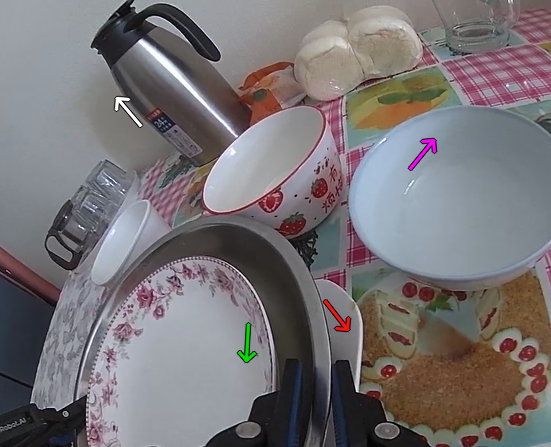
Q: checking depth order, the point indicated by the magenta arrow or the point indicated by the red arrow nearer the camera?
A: point indicated by the red arrow
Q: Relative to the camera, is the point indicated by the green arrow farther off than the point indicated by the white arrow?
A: No
